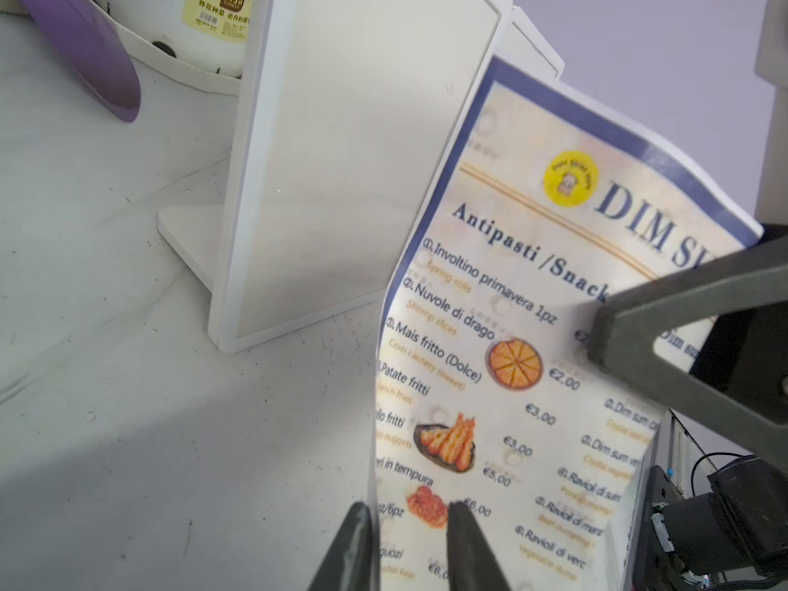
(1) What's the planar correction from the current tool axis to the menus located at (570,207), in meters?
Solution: You'd move 0.038 m to the right and 0.069 m up.
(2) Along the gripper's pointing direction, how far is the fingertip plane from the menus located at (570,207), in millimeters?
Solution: Around 29 mm forward.
